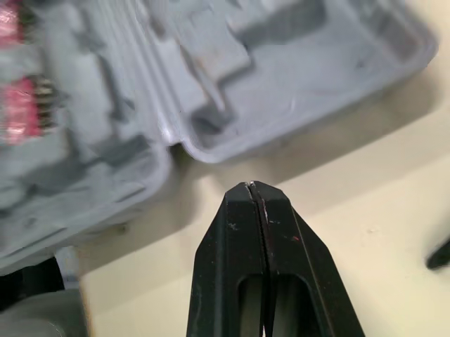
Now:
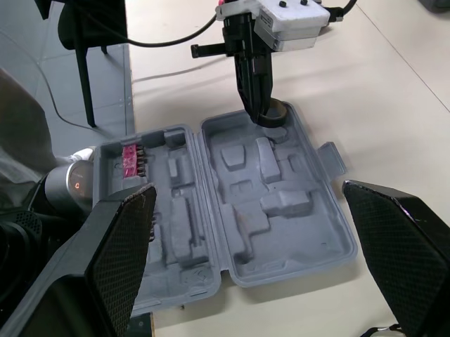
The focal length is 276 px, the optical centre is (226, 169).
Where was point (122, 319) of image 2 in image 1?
on the gripper
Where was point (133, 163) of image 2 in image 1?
[12, 28]
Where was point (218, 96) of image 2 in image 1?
out of view
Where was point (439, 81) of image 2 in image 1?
out of view
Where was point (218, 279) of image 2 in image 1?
[165, 161]
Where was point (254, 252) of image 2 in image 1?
[233, 109]
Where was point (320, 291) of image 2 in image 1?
[368, 146]
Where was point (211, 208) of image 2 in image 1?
[140, 53]
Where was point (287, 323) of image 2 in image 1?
[315, 215]
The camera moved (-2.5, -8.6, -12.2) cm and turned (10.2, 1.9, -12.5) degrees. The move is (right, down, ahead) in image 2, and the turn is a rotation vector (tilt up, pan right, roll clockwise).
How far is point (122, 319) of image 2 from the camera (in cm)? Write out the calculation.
Same point in image 1: it moves with the camera, so can't triangulate
Depth by eye ≈ 6.8 cm
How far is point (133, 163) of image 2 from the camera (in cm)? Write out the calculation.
Same point in image 1: (12, 28)
Lens distortion: small
With the camera's turn undone = (12, 28) rotated by (-10.2, -1.9, 12.5) degrees = (45, 43)
Parallax in y = 43 - 163 = -120 px
Pixels from centre = 43 - 169 = -126 px
Depth = (focal length · move down - pixels from centre · move ahead) / parallax = (276 · (-8.6) - (-126) · (-12.2)) / (-120) = (-2373.6 - 1537.2) / (-120) = -3910.8 / (-120) = 32.6 cm
